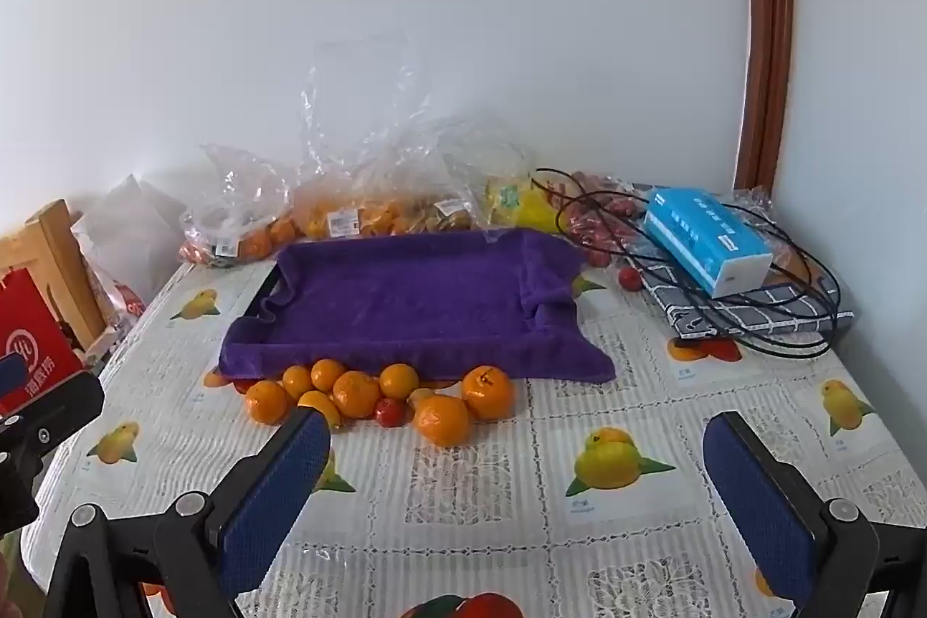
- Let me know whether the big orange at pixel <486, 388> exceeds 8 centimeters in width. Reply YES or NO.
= NO
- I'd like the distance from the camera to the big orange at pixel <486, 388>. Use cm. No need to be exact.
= 34
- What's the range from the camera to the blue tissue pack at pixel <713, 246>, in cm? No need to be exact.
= 44
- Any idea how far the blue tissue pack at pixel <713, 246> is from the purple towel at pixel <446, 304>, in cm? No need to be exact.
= 30
